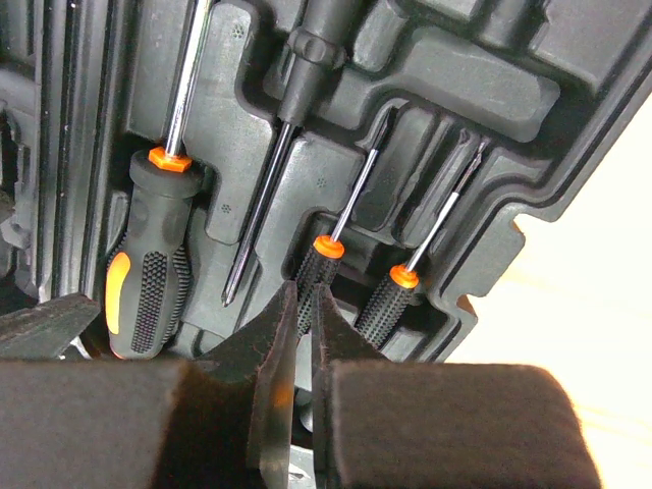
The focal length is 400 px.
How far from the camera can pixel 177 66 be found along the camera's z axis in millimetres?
122

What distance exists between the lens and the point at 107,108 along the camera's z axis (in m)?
0.126

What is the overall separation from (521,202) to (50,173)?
0.521ft

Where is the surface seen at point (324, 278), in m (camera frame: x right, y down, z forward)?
(0.001, 0.014, 0.147)

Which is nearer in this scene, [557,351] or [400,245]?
[400,245]

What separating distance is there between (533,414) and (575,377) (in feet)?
0.635

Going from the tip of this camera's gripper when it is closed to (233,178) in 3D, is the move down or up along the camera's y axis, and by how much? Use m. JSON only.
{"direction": "up", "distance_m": 0.041}

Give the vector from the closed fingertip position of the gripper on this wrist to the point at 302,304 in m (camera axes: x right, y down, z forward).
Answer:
(-0.002, 0.004, 0.002)

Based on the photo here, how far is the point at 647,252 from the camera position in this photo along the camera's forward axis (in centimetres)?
15.3

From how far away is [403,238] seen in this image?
0.139 meters

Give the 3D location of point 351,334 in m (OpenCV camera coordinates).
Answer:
(0.007, 0.022, 0.095)

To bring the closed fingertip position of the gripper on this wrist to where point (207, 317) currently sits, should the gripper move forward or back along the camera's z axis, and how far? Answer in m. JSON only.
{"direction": "forward", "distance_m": 0.031}

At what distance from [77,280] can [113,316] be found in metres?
0.021

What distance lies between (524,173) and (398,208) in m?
0.041

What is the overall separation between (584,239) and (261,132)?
13.0cm

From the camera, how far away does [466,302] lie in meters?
0.145

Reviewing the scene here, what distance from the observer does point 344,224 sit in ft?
0.468

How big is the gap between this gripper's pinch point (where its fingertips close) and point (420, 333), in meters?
0.048

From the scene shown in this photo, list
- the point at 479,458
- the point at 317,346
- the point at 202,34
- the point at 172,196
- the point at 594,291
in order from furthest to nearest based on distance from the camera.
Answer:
1. the point at 594,291
2. the point at 172,196
3. the point at 202,34
4. the point at 317,346
5. the point at 479,458

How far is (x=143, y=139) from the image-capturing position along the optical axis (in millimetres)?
140

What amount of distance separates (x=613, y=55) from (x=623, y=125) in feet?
0.061

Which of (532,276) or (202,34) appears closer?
(202,34)

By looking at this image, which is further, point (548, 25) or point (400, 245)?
point (400, 245)

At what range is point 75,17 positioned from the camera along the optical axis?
0.372 feet

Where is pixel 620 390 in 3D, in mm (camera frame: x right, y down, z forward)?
(142, 71, 186)

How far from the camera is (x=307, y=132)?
0.418 feet

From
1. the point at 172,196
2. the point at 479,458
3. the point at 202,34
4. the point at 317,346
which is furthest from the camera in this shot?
the point at 172,196
